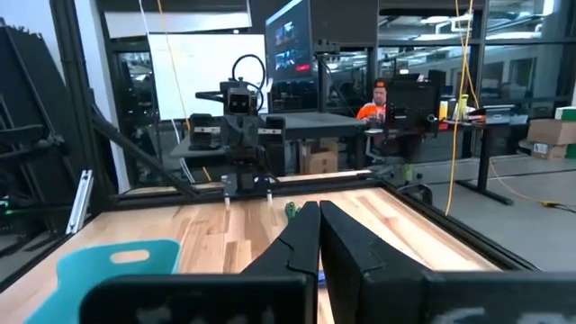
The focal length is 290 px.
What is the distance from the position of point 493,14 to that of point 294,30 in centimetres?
439.8

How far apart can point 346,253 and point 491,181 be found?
3.99 m

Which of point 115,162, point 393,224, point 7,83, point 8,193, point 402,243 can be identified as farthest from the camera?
point 115,162

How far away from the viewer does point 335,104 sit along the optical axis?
3.63m

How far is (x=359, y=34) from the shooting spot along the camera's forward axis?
11.362 feet

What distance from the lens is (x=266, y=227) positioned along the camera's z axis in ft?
1.94

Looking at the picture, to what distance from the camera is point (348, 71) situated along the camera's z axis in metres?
3.63

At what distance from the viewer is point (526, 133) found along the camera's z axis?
4.31 m

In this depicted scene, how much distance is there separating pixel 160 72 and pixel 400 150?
102.76 inches

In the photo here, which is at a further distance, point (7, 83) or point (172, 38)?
point (172, 38)

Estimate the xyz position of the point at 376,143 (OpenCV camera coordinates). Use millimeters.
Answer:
(901, -195, 3160)

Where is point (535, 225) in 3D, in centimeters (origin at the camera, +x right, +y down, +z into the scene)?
(192.4, 51.2, 229.1)

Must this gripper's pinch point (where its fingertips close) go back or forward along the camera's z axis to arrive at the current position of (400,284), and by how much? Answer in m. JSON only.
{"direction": "back", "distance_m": 0.066}

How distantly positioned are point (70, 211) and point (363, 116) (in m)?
2.97

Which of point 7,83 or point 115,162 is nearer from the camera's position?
point 7,83

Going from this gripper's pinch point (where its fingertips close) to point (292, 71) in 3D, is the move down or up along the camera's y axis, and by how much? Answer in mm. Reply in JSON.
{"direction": "up", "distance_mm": 408}

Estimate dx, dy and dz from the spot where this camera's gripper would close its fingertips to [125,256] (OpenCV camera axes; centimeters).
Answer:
(-23.5, 10.7, 27.4)

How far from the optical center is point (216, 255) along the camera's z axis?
0.49 meters

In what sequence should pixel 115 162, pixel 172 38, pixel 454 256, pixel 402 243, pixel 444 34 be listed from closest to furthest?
pixel 454 256
pixel 402 243
pixel 172 38
pixel 115 162
pixel 444 34

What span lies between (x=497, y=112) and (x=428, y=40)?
1709 millimetres

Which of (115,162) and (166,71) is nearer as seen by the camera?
(166,71)

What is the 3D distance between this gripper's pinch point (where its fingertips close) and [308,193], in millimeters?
665

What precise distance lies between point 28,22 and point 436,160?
4.58 m

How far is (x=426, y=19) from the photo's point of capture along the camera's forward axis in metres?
3.81

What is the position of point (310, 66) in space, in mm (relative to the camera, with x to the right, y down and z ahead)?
(63, -369, 1125)

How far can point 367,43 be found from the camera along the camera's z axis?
3.50 m

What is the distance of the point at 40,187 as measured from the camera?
2.31m
